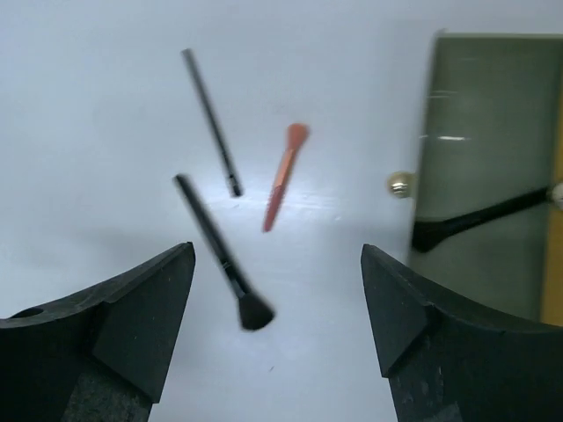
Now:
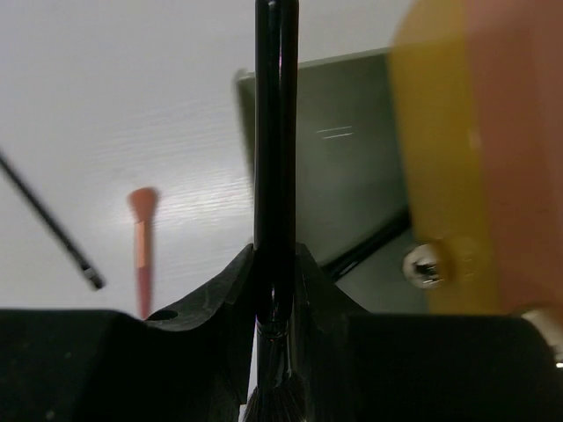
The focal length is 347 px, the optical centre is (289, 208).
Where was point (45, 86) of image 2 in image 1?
[247, 31]
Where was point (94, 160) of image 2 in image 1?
[267, 94]
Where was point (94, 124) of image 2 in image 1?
[275, 66]
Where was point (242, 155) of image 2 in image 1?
[388, 114]
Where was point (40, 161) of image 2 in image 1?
[225, 86]
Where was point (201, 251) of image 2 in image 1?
[330, 186]
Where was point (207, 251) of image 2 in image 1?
[336, 186]
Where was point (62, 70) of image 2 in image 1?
[263, 22]
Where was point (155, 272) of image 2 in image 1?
[287, 194]
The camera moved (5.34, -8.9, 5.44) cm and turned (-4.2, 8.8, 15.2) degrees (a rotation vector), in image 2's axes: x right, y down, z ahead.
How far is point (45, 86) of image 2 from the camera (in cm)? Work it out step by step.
Match in image 1: (247, 31)
Lens distortion: small
Corrected for the turn = (247, 31) rotated by (4.2, -8.8, -15.2) degrees = (136, 16)
Parallax in x = 136 - 45 = 91 px
Pixels from centre = 136 - 289 = -153 px
Depth = (focal length * move right - pixels from centre * move ahead) / parallax = (347 * 5.34 - (-153) * 5.44) / 91 = (1852.98 - (-832.32)) / 91 = 2685.3 / 91 = 29.5 cm
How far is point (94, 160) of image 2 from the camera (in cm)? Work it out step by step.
Match in image 1: (267, 94)
Lens distortion: small
Corrected for the turn = (267, 94) rotated by (4.2, -8.8, -15.2) degrees = (177, 79)
Parallax in x = 177 - 94 = 83 px
Pixels from centre = 177 - 289 = -112 px
Depth = (focal length * move right - pixels from centre * move ahead) / parallax = (347 * 5.34 - (-112) * 5.44) / 83 = (1852.98 - (-609.28)) / 83 = 2462.26 / 83 = 29.7 cm
